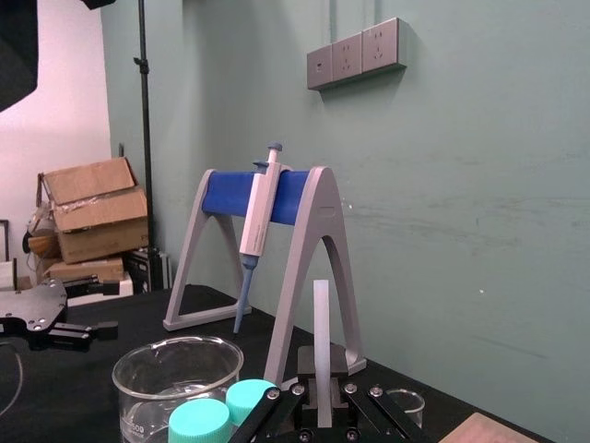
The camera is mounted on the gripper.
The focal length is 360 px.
is the spot at pixel column 312, row 341 nearer to camera compared to the spot at pixel column 166, row 71
Return JSON.
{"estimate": true}
Could you estimate how far the spot at pixel column 88, row 197 is from the camera, in centimetres? Return JSON.
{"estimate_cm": 174.0}
Estimate how far from the lens the spot at pixel column 513, row 151 is. Measure in centimetres. Return JSON.
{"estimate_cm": 59.8}
Find the distance between the spot at pixel column 166, row 71 and the spot at pixel column 88, row 197. Measure in centimetres. Return JSON.
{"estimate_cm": 70.4}
How much extra depth does the spot at pixel column 27, row 212 have over the spot at pixel column 558, row 153, in centimetres? Return JSON.
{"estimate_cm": 180.3}
